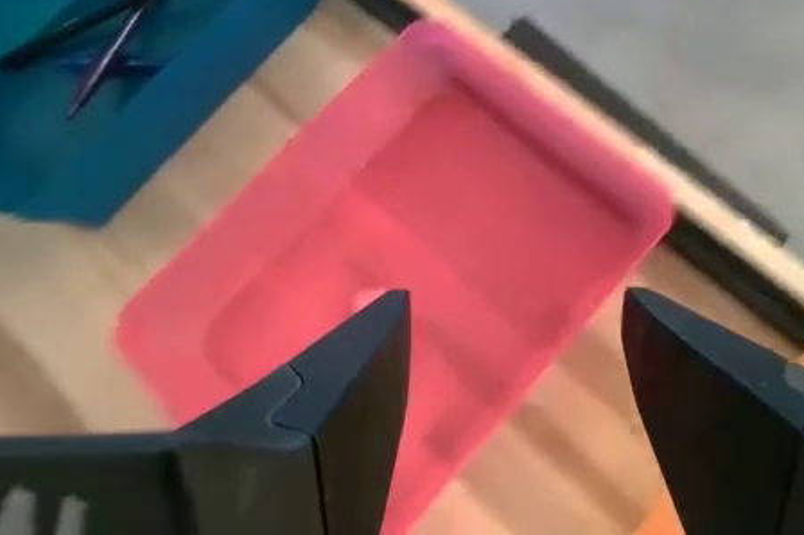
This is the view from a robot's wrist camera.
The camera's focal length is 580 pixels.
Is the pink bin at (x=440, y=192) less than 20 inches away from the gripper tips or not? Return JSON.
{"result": true}

